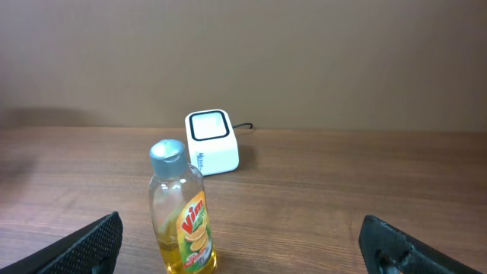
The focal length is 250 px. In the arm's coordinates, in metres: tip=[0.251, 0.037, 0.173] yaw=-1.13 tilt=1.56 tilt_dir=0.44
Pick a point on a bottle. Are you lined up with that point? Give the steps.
Bottle: pixel (176, 189)
Going straight down, the gripper lands: below the image
Offset right in the image ≈ -0.064 m
Offset up in the image ≈ 0.114 m
Image right, in the arm's axes = (cos(yaw), sin(yaw)) = (cos(-1.13), sin(-1.13)) = (0.427, -0.904)
Image up, in the arm's axes = (-sin(yaw), cos(yaw)) = (0.904, 0.427)
Move = offset right * image right + offset up * image up = -0.064 * (0.427, -0.904) + 0.114 * (0.904, 0.427) = (0.076, 0.107) m
Target = tip + move = (0.251, 0.037) + (0.076, 0.107) = (0.327, 0.144) m
Length of the move = sqrt(0.076^2 + 0.107^2) = 0.131 m
Lined up (within 0.02 m)? 0.131 >= 0.02, so no
